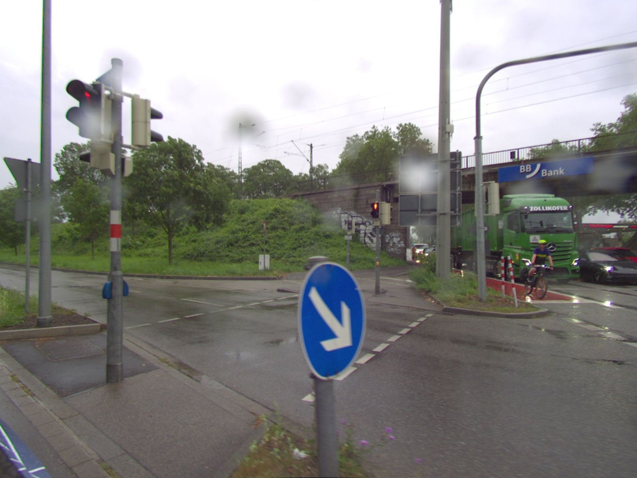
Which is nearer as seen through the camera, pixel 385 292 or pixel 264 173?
pixel 385 292

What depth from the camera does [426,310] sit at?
10.2 meters

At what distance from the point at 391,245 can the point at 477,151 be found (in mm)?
20509

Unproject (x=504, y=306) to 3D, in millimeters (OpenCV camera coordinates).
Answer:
(4863, 1710, 10367)

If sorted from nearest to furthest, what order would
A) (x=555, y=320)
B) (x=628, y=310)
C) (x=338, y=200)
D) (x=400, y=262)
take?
1. (x=555, y=320)
2. (x=628, y=310)
3. (x=400, y=262)
4. (x=338, y=200)

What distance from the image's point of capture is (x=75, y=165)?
5120 cm

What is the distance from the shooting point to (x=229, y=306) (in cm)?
1081

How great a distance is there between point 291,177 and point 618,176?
59.1 meters

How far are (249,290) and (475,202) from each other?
8.92 meters

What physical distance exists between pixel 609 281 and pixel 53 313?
739 inches

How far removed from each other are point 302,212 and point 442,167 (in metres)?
21.1

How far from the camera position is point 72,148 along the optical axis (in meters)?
53.2

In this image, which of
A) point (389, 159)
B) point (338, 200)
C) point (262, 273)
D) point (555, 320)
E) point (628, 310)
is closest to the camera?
point (555, 320)

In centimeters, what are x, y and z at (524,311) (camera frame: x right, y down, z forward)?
(485, 165, 933)

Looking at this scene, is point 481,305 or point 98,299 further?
point 98,299

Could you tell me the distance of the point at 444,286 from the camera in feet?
40.3

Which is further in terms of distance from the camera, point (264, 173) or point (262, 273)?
point (264, 173)

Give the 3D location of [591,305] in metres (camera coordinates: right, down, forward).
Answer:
(7.20, 1.72, 10.48)

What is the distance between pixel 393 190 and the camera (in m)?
31.6

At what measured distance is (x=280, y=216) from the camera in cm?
3346

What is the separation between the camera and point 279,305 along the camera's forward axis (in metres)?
11.0

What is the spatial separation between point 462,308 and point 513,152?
18.6 m

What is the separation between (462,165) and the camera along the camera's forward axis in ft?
45.8
